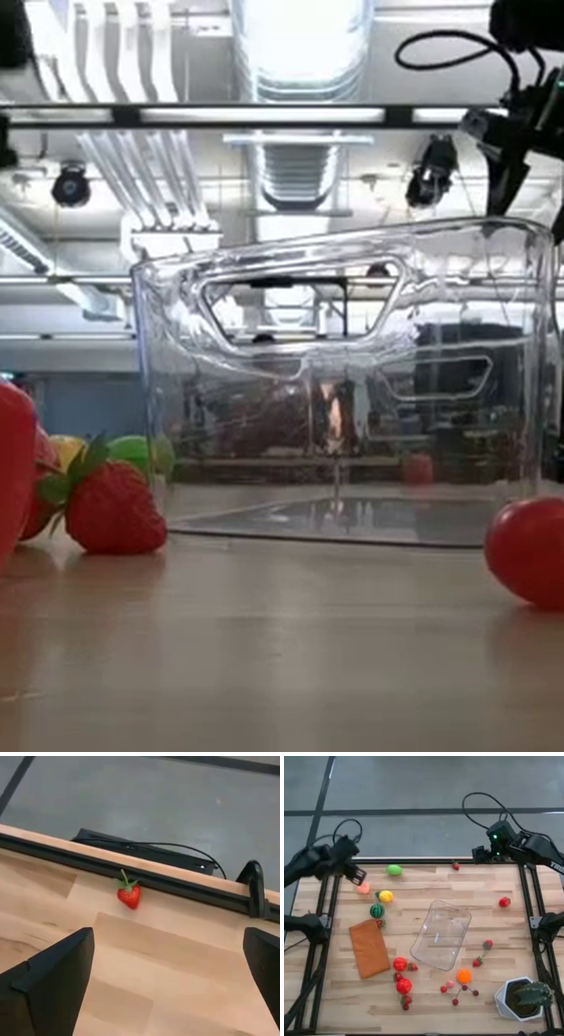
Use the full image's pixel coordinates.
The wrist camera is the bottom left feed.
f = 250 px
Under 0.1 m from my fingertips to the small strawberry at [130, 895]? (yes/no) Answer: No.
